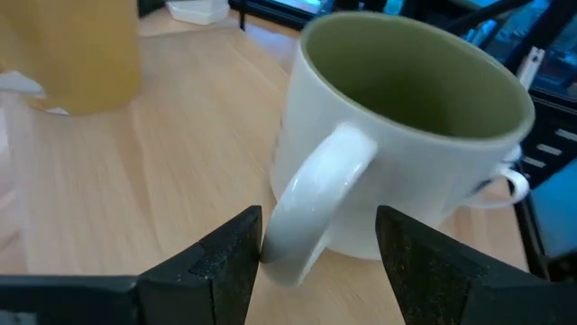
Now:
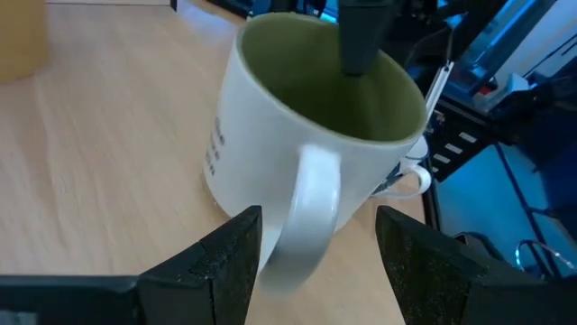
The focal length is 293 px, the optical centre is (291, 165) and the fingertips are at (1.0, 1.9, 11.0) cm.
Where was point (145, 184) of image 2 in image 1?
[225, 194]
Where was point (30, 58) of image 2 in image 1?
[127, 87]
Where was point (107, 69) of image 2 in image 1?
[188, 91]
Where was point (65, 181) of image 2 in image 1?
[158, 194]
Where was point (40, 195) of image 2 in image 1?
[139, 207]
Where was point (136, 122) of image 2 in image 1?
[214, 136]
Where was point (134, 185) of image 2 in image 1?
[215, 195]
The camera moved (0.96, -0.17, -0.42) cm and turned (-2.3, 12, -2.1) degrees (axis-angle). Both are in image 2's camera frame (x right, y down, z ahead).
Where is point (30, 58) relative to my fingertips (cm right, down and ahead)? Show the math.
Match in image 1: (127, 87)
Lens distortion: small
Corrected for the turn = (127, 87) rotated by (2.3, -12, 2.1) degrees = (35, 52)
Disparity in y = 52 - 58 = -6 px, too small to triangulate
Estimated depth ≈ 17.7 cm
Right of the camera ≈ -16.0 cm
Down from the camera ≈ -6.6 cm
From the fingertips = (right, down, depth) - fingertips = (-16.0, -6.6, 17.7) - (1.0, 1.9, 11.0) = (-17.0, -8.5, 6.7) cm
If I closed now, would that point be between the fingertips? no
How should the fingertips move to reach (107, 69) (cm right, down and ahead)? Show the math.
Match in image 1: (188, 91)
Lens distortion: small
Corrected for the turn = (188, 91) rotated by (2.3, -12, 2.1) degrees = (114, 64)
Disparity in x = 114 - 107 = 7 px, too small to triangulate
Estimated depth ≈ 22.0 cm
Right of the camera ≈ -14.0 cm
Down from the camera ≈ -7.3 cm
From the fingertips = (right, down, depth) - fingertips = (-14.0, -7.3, 22.0) - (1.0, 1.9, 11.0) = (-15.0, -9.2, 11.0) cm
If I closed now, would that point be between the fingertips? no
